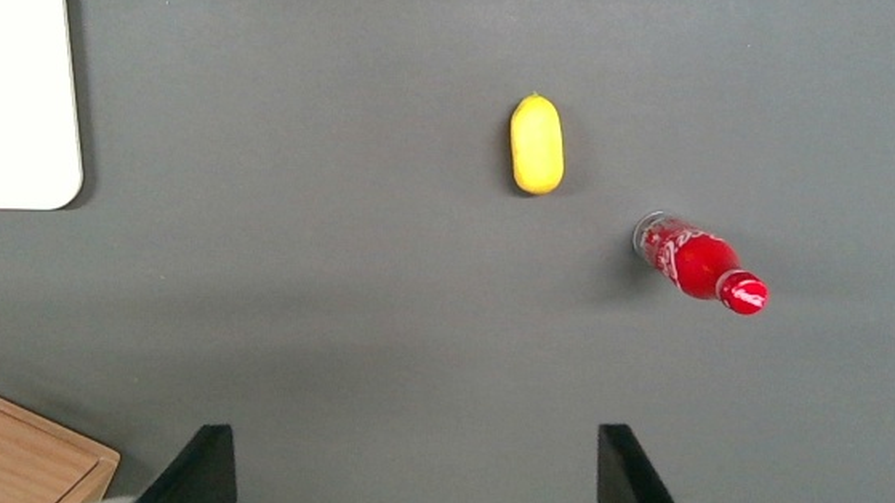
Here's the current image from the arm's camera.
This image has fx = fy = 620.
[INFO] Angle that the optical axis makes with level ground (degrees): 77
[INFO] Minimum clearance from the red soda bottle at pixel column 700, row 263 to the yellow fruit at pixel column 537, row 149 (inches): 3.6
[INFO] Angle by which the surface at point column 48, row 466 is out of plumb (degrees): 38
